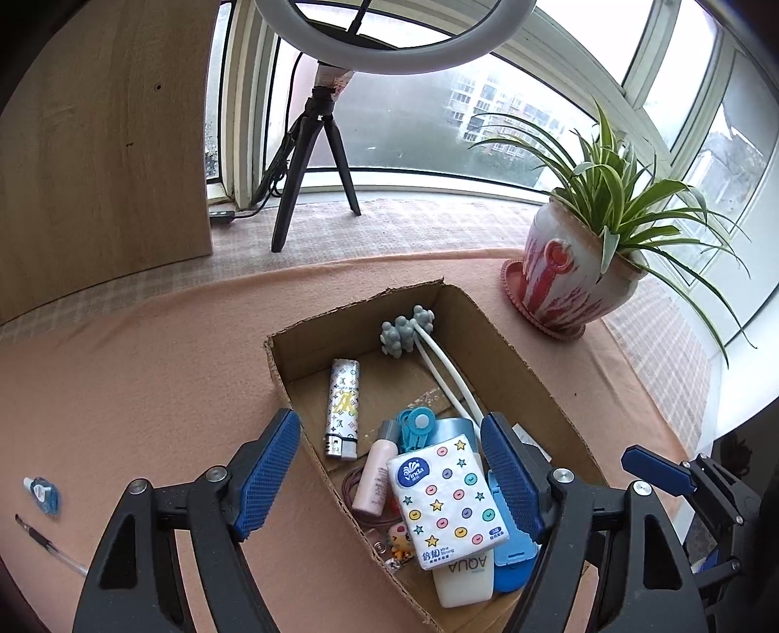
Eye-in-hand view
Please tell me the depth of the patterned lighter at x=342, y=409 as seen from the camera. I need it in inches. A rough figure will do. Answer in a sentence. From the lens, the patterned lighter at x=342, y=409 is about 8 in away.
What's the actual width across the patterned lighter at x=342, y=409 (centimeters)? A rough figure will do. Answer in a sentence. The patterned lighter at x=342, y=409 has a width of 2 cm.
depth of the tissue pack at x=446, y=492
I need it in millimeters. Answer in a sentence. The depth of the tissue pack at x=446, y=492 is 151 mm.
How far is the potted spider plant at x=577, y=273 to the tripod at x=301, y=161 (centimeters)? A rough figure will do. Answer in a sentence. The distance of the potted spider plant at x=577, y=273 from the tripod at x=301, y=161 is about 32 cm.
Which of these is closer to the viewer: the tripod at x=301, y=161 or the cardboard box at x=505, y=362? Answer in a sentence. In the comparison between the tripod at x=301, y=161 and the cardboard box at x=505, y=362, the closer to the camera is the cardboard box.
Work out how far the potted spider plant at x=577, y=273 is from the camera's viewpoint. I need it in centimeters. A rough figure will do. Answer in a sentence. Seen from the camera, the potted spider plant at x=577, y=273 lies at a depth of 26 cm.
